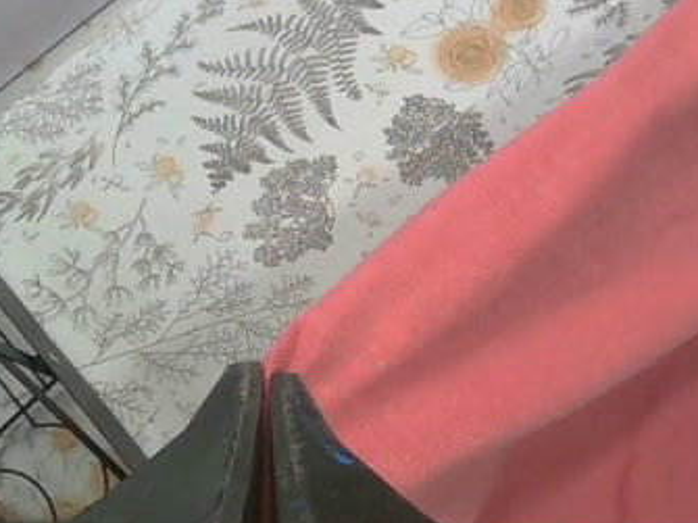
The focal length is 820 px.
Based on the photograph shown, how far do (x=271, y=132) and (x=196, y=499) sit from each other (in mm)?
420

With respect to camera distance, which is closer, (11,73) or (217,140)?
(217,140)

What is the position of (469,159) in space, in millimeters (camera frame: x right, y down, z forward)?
(67, -57, 473)

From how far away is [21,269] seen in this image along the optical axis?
477mm

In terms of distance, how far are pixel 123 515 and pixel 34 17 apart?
503 mm

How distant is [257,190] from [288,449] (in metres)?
0.386

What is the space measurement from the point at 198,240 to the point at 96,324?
0.077m

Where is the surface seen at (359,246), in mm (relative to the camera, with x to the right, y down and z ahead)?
(5, -8, 463)

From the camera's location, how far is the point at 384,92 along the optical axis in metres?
0.491

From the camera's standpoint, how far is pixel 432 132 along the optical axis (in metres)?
0.480

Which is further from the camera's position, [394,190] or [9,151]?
[9,151]

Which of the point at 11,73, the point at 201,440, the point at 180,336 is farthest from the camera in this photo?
the point at 11,73

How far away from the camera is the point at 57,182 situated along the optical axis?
494 millimetres

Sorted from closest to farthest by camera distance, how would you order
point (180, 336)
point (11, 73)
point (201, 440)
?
point (201, 440) < point (180, 336) < point (11, 73)

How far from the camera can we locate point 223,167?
0.486 m

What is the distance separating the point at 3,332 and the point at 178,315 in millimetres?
99

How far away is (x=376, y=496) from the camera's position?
0.087m

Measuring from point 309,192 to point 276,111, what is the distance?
0.189 ft

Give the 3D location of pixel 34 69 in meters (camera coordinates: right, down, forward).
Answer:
(-0.210, -0.128, 0.532)

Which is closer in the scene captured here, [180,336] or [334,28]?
[180,336]

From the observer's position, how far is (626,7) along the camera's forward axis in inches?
19.40

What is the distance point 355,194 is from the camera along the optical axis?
47.3cm

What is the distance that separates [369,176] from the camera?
0.475 metres
